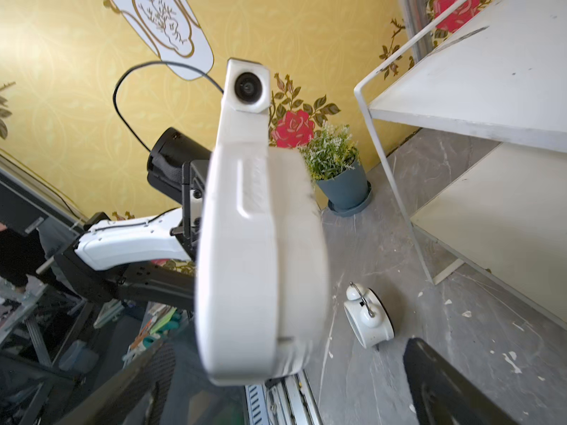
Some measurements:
> From where this photo was taken, how far away is point (465,74)? Measure in centimetres.
20.2
> In this picture, how far from the camera is point (553,199)? Measure in centimetres.
26.5
> distance from camera to point (183,219)? Measure in centimetres.
31.6
> How much distance separates the camera from point (507,342)? Measure in centimetres.
32.9
> Of point (39,219) and point (310,390), which has the smaller depth?
point (310,390)
> From where this photo was taken, how far away is point (13,85)? Measure in centimetres.
48.2
> how far is point (507,342) from point (465,74) in real life
Measure in centimetres.
34.2
> Tell me the distance between point (13,85) and point (183,219). Measure in centimetres.
50.7
